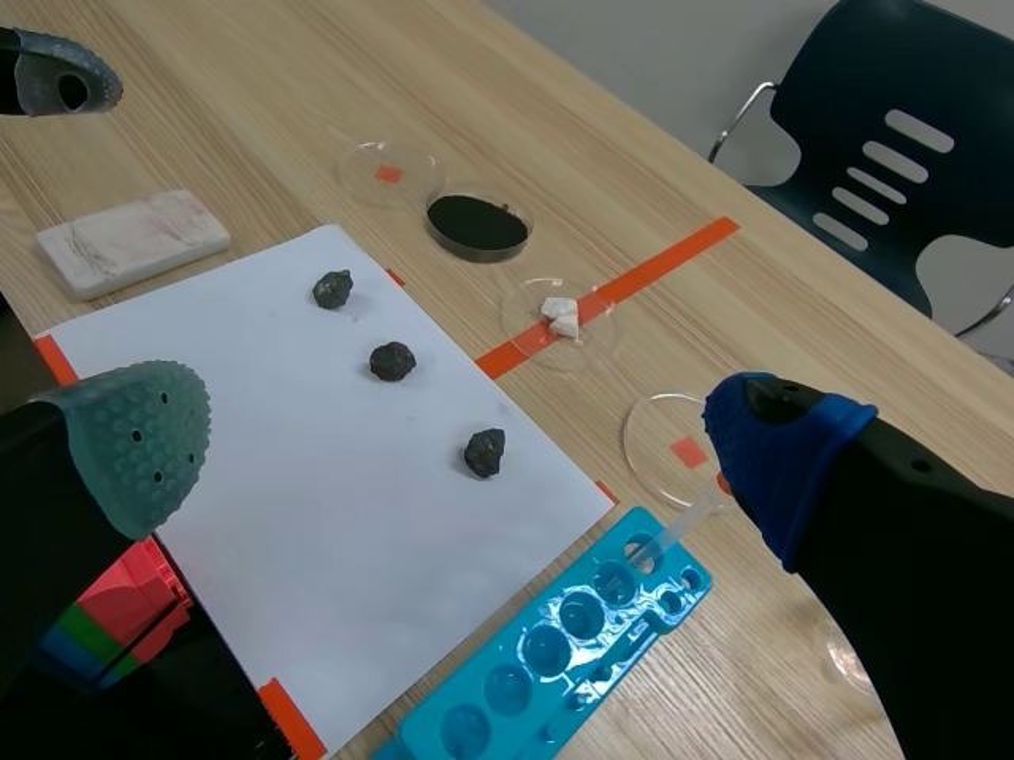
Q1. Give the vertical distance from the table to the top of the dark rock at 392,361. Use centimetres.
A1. 2.1 centimeters

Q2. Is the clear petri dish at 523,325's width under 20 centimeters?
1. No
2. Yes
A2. 2.

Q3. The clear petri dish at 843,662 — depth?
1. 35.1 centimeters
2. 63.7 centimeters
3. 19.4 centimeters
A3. 1.

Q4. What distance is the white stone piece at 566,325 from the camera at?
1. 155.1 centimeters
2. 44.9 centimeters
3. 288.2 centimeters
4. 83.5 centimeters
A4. 2.

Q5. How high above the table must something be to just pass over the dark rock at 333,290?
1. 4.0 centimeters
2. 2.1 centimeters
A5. 2.

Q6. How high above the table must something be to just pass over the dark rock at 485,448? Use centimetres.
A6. 1.9 centimeters

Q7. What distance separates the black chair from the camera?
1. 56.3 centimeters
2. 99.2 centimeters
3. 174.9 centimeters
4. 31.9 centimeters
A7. 2.

